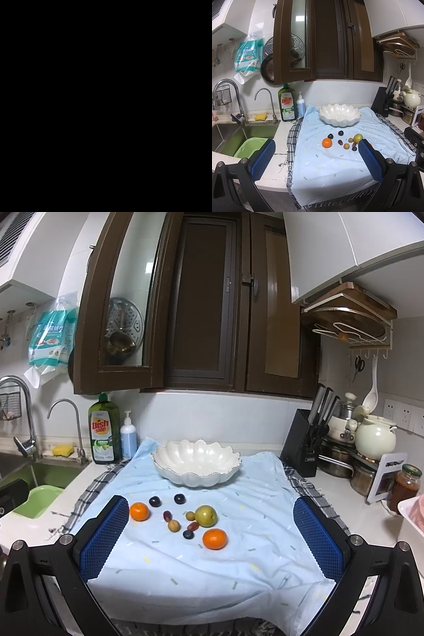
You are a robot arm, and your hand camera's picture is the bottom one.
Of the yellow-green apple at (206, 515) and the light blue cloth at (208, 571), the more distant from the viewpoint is the yellow-green apple.
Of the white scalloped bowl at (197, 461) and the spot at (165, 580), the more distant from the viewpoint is the white scalloped bowl at (197, 461).
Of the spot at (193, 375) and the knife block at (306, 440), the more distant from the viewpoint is the spot at (193, 375).
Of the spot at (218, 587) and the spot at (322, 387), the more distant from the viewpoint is the spot at (322, 387).
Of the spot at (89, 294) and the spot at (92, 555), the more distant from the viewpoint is the spot at (89, 294).
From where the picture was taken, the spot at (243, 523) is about 0.413 m away.
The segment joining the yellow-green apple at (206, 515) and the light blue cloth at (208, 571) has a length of 0.129 m.
